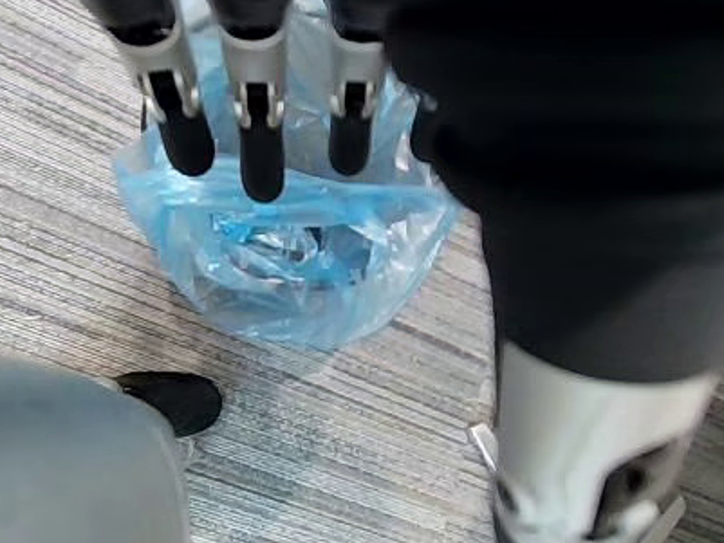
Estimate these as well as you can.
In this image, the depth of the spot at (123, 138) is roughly 56.5 centimetres.
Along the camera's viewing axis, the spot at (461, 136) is 5.3 centimetres out.
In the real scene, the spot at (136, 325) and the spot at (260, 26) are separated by 47.5 centimetres, point to point.
